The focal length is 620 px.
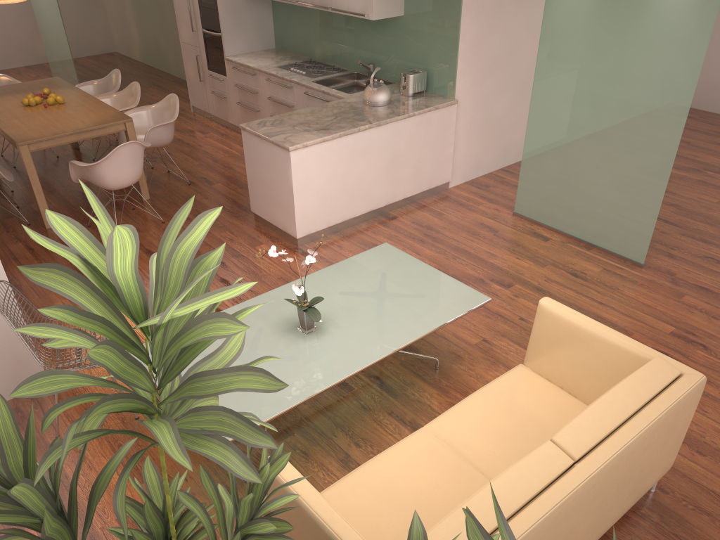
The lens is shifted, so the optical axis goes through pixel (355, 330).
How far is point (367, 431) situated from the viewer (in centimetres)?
359

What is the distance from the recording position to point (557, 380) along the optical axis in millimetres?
3277

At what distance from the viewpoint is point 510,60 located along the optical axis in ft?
20.1

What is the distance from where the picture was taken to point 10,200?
629 centimetres

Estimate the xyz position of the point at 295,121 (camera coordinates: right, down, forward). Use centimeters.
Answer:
(-52, -180, 536)

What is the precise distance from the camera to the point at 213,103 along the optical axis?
26.5 feet

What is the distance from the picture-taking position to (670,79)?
4.33m

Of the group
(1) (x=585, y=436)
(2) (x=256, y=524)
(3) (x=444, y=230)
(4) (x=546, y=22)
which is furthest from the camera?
(3) (x=444, y=230)

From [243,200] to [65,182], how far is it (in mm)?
2058

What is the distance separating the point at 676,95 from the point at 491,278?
5.88 ft

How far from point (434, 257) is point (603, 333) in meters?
2.37

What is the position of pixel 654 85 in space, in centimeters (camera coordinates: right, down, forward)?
(213, -175, 443)

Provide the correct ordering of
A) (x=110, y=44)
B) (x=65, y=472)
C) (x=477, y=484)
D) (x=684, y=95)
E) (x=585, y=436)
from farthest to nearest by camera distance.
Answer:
(x=110, y=44) > (x=684, y=95) > (x=65, y=472) > (x=477, y=484) > (x=585, y=436)

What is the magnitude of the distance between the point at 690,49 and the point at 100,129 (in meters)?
4.82

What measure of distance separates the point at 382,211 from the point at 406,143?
649 mm

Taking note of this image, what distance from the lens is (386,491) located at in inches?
106

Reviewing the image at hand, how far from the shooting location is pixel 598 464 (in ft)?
7.63

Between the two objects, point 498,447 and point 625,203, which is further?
point 625,203

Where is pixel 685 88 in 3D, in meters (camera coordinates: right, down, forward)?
(2.28, -1.66, 4.27)

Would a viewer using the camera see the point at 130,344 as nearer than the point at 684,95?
Yes

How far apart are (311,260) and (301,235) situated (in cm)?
225

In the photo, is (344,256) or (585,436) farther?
(344,256)

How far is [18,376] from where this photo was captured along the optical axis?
3.82 metres
